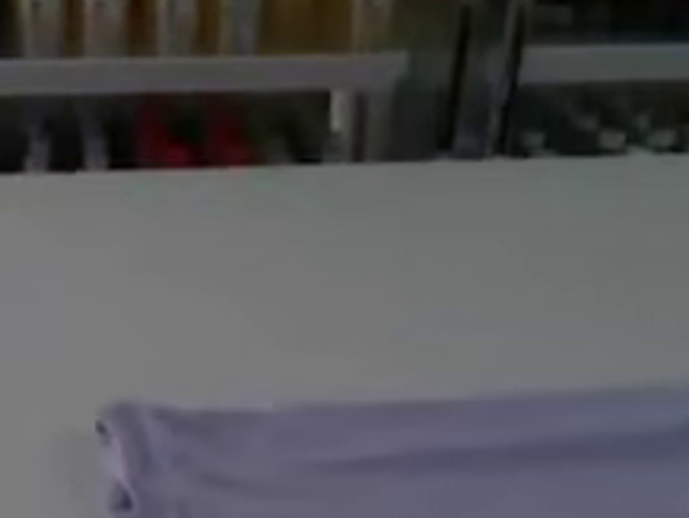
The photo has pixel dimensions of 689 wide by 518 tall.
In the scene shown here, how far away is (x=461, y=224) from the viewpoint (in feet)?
2.06

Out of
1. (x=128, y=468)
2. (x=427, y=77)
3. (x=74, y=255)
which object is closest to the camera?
(x=128, y=468)

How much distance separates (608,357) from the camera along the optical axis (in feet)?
1.67

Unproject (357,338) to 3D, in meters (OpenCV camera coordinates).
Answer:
(0.004, 0.037, 0.500)

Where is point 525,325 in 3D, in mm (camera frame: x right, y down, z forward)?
(81, 32, 528)

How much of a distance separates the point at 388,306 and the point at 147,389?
0.14 meters

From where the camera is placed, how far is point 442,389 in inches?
18.50

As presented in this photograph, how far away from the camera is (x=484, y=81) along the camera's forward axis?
1.13m

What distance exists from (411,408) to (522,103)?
44.26 inches

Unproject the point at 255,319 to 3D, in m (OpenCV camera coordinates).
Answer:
(-0.043, 0.029, 0.503)

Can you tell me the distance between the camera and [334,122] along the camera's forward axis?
1472 mm

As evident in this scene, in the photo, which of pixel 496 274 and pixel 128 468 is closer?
pixel 128 468

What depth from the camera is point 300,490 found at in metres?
0.39

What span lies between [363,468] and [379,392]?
5.7 centimetres

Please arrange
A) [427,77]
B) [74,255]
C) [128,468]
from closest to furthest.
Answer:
[128,468] < [74,255] < [427,77]

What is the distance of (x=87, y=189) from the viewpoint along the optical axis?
24.28 inches

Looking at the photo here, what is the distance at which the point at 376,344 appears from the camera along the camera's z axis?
49.6cm

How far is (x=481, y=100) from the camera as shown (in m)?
1.14

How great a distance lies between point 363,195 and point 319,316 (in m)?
0.15

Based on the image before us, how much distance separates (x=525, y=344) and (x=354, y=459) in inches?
5.13

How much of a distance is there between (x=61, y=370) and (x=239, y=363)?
3.10 inches

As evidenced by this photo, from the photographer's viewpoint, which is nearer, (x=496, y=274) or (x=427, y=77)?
(x=496, y=274)
